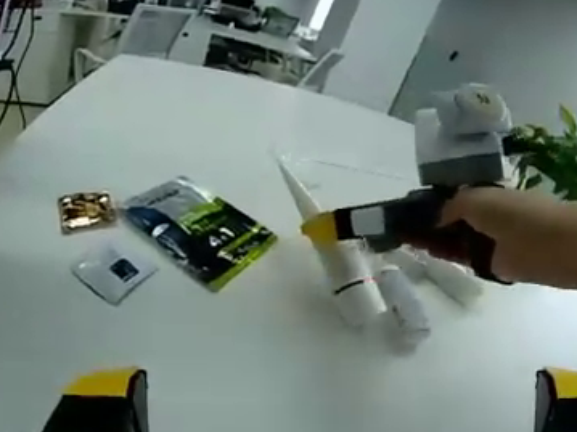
Need depth of the spot at (444, 74) from the camera. (in feet) Round it.
Answer:
11ft
What's the depth of the spot at (527, 122) in this frame, in feet? Round it.
Answer:
8ft
What's the depth to the spot at (95, 209), in feet? Round it.
Answer:
1ft
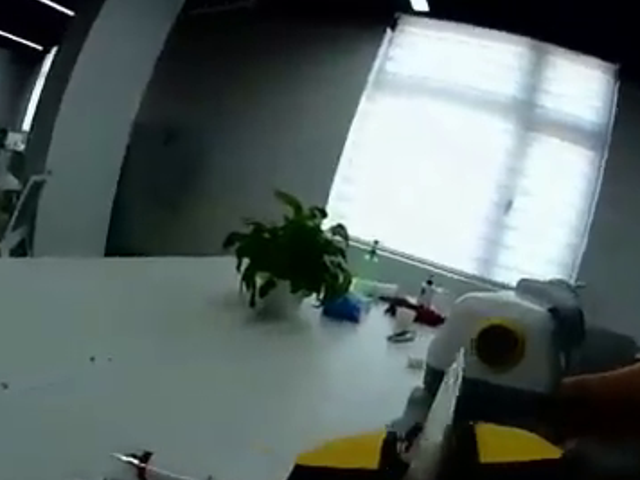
Need depth of the spot at (534, 256) from the camera. (in feet) Round it.
Answer:
7ft
What's the depth of the spot at (274, 247) in this frame, in feet? Round it.
Answer:
4ft
